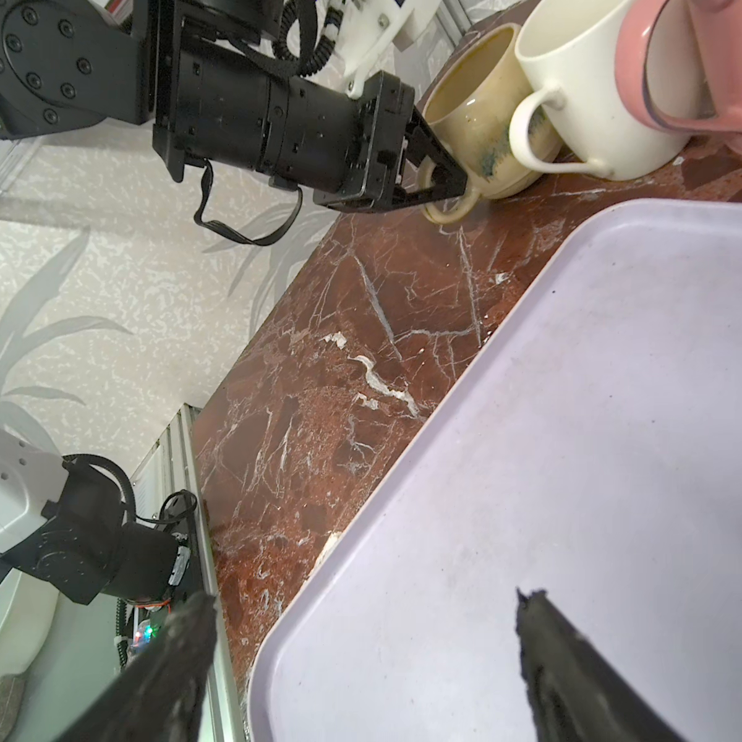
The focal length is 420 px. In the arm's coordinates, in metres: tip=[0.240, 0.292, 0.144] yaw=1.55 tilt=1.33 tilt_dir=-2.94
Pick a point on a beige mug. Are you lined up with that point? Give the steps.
Beige mug: at (474, 122)
Going straight down, the gripper lands at: (580, 696)
Error right in the image ≈ 0.071 m, ignoring height (the point only appears left of the landing spot because of the viewpoint)
Error up in the image ≈ 0.293 m
Image right, in the arm's axes = (cos(yaw), sin(yaw)) = (cos(1.55), sin(1.55)) = (0.021, 1.000)
Image up, in the arm's axes = (-sin(yaw), cos(yaw)) = (-1.000, 0.021)
Move = error right * image right + error up * image up = 0.071 * (0.021, 1.000) + 0.293 * (-1.000, 0.021) = (-0.292, 0.077) m
New position = tip + move = (0.240, 0.292) + (-0.292, 0.077) = (-0.052, 0.369) m
Length of the move = sqrt((-0.292)^2 + 0.077^2) = 0.302 m
Lined up (within 0.02 m)? 0.302 >= 0.02, so no
